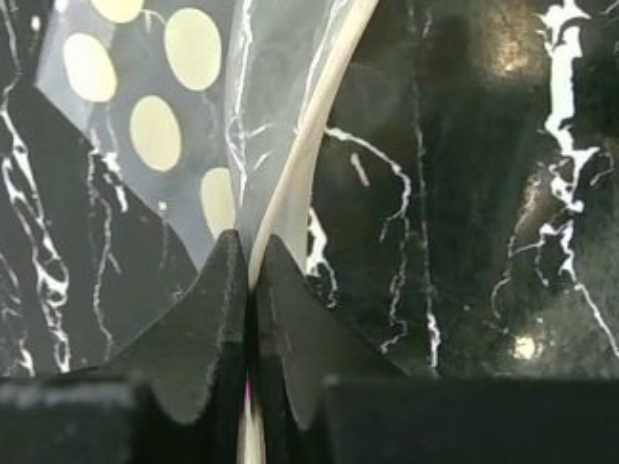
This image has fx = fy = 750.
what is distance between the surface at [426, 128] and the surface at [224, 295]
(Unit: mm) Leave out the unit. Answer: 130
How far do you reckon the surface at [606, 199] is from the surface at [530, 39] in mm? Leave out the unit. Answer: 47
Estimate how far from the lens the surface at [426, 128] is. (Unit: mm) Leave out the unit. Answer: 225
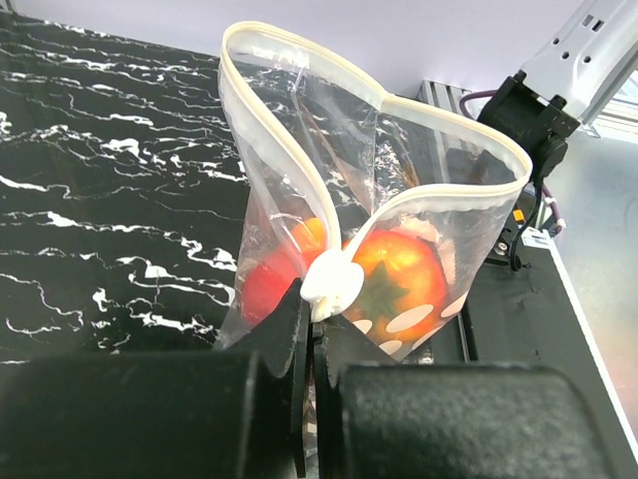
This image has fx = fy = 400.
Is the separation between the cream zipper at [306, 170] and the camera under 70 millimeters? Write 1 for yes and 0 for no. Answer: 0
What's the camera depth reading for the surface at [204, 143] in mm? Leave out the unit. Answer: 487
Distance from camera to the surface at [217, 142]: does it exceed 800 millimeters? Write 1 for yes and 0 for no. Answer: 0
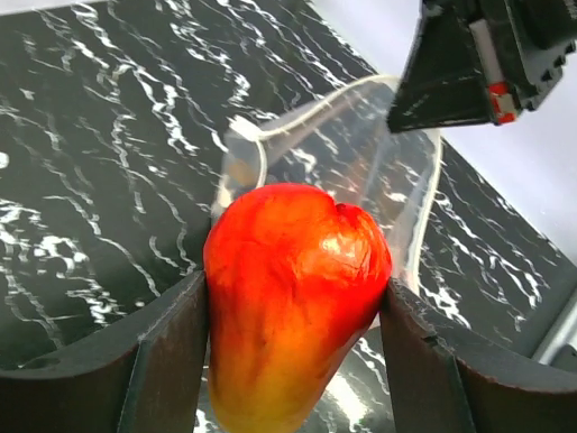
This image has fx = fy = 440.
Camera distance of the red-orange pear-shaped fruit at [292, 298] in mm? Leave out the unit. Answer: 116
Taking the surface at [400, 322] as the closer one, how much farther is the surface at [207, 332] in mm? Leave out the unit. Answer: 24
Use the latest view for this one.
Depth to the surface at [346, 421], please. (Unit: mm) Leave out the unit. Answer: 411
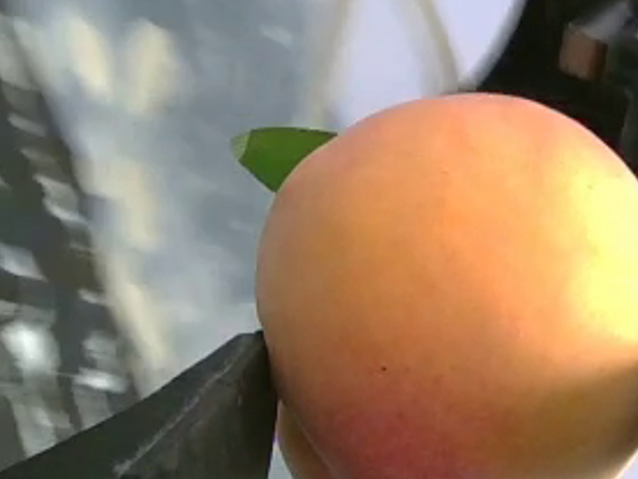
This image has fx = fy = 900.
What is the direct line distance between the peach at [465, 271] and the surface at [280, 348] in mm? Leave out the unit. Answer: 32
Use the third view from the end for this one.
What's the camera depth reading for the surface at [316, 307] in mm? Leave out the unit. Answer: 111
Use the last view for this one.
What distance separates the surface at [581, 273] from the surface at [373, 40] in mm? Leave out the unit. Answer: 645
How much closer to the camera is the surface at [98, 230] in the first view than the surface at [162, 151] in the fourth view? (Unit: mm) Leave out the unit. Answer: 122
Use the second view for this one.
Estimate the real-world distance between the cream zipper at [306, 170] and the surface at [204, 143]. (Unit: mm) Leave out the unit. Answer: 405
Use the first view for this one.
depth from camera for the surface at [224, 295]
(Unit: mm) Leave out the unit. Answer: 111
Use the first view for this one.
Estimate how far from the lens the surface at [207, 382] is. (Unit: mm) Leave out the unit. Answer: 79
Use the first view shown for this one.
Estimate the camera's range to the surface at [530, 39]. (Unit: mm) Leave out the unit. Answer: 199
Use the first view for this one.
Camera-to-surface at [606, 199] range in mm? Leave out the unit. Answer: 203
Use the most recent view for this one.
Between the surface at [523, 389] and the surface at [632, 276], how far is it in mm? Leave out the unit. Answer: 23
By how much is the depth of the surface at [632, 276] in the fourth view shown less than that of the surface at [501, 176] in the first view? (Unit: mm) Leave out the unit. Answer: 91
